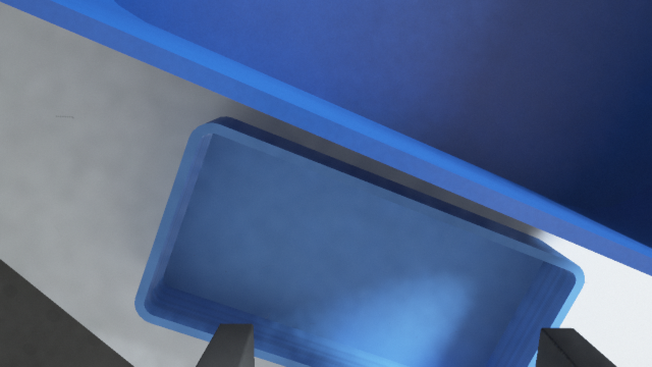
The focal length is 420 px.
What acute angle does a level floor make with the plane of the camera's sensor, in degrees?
14

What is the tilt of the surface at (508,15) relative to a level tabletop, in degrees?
0

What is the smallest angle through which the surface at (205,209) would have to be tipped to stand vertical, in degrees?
90

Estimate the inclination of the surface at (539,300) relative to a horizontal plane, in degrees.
90

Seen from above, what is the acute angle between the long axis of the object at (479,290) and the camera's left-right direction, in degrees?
22

